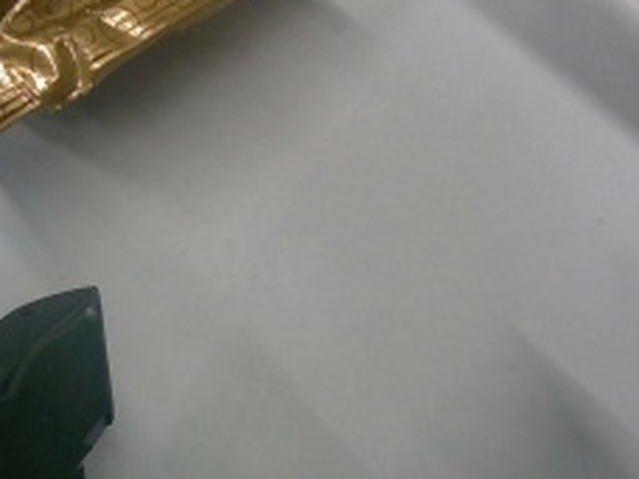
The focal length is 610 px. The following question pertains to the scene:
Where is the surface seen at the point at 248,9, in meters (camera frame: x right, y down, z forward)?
(-0.019, -0.060, 0.164)

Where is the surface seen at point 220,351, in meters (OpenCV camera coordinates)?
(-0.020, 0.023, 0.122)

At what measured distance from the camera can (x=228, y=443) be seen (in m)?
0.114

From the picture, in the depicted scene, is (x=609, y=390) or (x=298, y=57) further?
(x=298, y=57)

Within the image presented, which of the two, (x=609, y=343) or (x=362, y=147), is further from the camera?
(x=362, y=147)

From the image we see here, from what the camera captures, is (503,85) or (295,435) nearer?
(295,435)

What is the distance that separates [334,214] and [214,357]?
0.041 meters

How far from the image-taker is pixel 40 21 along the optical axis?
0.113 m

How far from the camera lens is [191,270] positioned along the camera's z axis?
0.130 m

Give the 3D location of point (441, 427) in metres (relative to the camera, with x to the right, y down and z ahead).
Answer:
(0.024, 0.037, 0.117)

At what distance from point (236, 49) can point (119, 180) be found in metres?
0.046

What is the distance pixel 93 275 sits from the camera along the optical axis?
129 mm

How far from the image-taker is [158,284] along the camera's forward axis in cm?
12.8

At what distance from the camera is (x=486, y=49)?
0.527ft

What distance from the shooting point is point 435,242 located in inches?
5.29

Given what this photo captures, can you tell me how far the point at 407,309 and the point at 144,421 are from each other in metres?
0.057

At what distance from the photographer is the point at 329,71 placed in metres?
0.155

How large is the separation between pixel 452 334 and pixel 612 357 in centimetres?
3.4

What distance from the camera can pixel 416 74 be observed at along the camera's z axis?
15.6 cm

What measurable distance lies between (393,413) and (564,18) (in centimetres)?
11.8

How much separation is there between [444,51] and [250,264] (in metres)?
0.077
